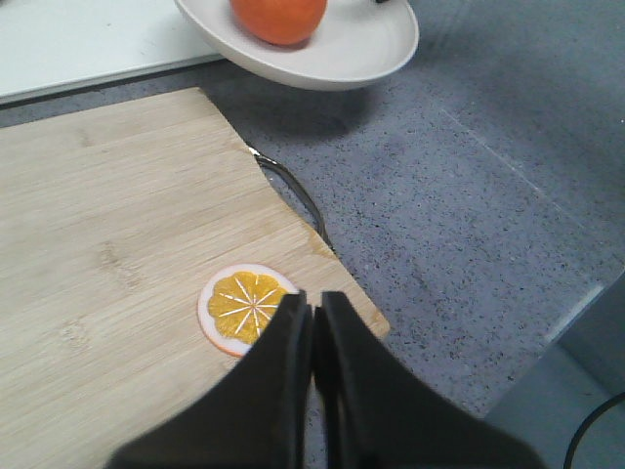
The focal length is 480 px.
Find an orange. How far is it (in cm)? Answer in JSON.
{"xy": [280, 21], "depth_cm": 36.6}
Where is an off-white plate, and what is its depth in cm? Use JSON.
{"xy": [363, 39], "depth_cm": 41.6}
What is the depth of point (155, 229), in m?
0.29
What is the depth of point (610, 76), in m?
0.60
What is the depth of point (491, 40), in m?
0.59
